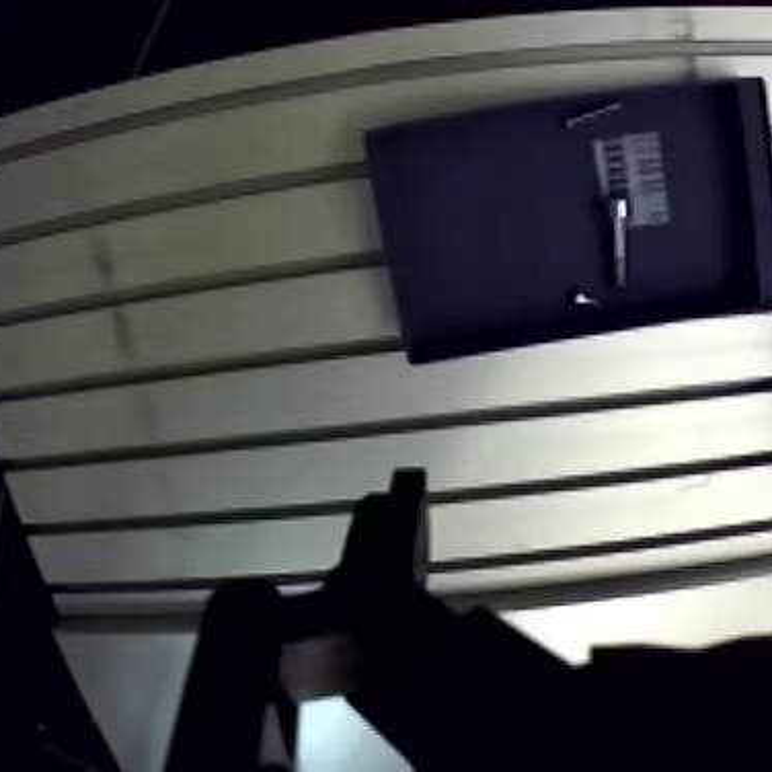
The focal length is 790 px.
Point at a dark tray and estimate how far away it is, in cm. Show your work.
Location: (493, 177)
Opposite edges: (561, 99), (598, 330)
Span in pixels = √((598 − 561)² + (330 − 99)²) = 234 px
Actual span ≈ 12.6 cm
Distance from the camera = focal length × actual span ÷ span in pixels = 790 × 12.6 ÷ 234 = 42.5 cm
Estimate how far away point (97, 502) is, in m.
0.48
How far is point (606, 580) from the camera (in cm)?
50.4
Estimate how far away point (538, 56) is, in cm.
39.6
